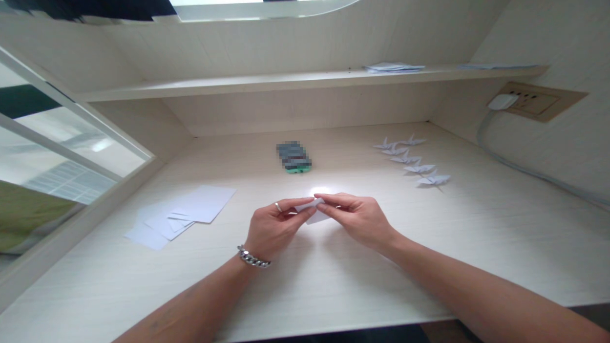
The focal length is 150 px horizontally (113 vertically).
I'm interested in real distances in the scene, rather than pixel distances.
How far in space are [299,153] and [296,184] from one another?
0.152m

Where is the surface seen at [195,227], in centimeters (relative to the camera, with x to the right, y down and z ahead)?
(-20.8, 14.3, 29.9)

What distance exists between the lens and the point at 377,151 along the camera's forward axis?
0.461m

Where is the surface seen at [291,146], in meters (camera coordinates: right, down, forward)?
(-0.042, -0.109, 0.502)

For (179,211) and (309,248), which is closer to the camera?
(309,248)

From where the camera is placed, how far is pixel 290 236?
0.690ft

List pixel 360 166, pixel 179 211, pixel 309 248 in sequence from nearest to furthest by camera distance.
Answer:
pixel 309 248, pixel 179 211, pixel 360 166

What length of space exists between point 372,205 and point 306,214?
9.8 centimetres

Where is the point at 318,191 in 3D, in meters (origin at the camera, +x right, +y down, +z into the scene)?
(0.031, 0.062, 0.363)

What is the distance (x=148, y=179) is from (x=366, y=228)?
0.549 meters

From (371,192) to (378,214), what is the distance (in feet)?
0.511

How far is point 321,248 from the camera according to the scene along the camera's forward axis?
25.5 centimetres

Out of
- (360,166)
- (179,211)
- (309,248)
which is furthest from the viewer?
(360,166)

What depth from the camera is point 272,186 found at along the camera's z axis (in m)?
0.382

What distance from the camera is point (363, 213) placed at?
205 millimetres

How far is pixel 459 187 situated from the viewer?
1.095 feet

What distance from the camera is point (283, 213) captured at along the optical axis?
0.855ft

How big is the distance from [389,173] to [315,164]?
0.641ft

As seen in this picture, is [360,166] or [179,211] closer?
[179,211]

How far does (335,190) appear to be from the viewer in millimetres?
362

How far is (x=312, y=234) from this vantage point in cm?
27.5

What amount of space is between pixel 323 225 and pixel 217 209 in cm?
22.7
